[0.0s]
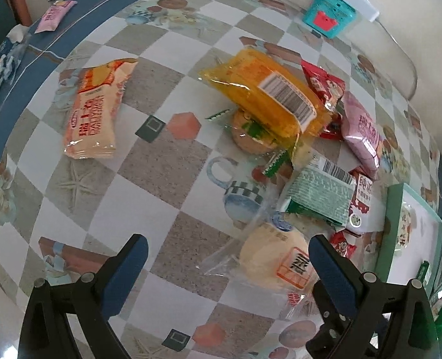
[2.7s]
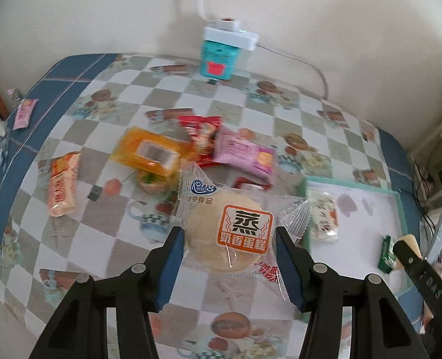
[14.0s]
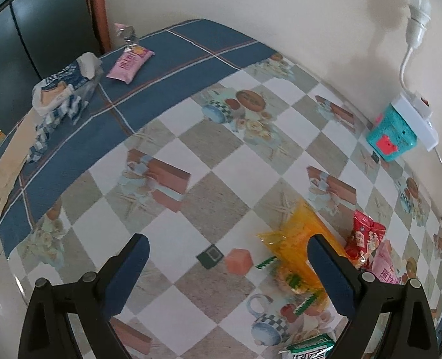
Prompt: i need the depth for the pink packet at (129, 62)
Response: Around 10.6 inches.

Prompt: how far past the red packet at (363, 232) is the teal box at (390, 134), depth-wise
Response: It's 2.2 inches deeper.

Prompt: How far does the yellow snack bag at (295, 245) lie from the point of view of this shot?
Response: The yellow snack bag at (295, 245) sits about 6.0 inches away.

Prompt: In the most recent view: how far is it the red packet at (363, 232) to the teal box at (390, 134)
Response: Somewhere around 7.8 inches.

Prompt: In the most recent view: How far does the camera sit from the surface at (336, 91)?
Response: Somewhere near 13.3 inches.

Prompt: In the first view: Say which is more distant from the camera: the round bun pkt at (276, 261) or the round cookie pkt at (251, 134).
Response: The round cookie pkt sits farther back.

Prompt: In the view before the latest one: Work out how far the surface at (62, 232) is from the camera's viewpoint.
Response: About 8.3 inches.

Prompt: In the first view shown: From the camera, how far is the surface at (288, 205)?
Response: Looks like 6.4 inches.

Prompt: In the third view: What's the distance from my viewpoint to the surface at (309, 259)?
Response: Maybe 3.9 inches.

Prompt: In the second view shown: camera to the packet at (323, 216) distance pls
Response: About 10.5 inches from the camera.

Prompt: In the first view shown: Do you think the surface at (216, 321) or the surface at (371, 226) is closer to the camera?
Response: The surface at (216, 321) is in front.

